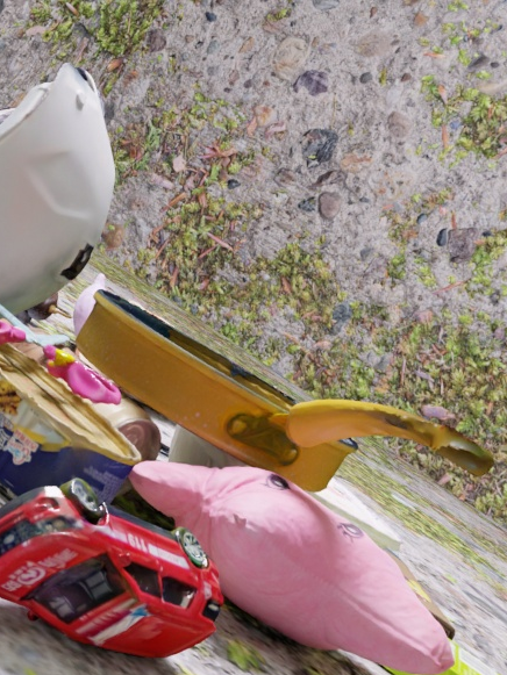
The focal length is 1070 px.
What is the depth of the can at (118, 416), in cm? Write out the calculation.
Endpoints: (32, 344), (121, 495)
Physical span ≈ 10.7 cm
Span in pixels = √((121 - 32)² + (495 - 344)²) = 175 px
Depth = focal length × physical span / span in pixels = 1070 × 10.7 / 175 = 65.4 cm
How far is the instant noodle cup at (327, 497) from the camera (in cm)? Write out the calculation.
Endpoints: (170, 441), (397, 534)
Physical span ≈ 18.4 cm
Span in pixels = √((397 - 170)² + (534 - 441)²) = 245 px
Depth = focal length × physical span / span in pixels = 1070 × 18.4 / 245 = 80.4 cm
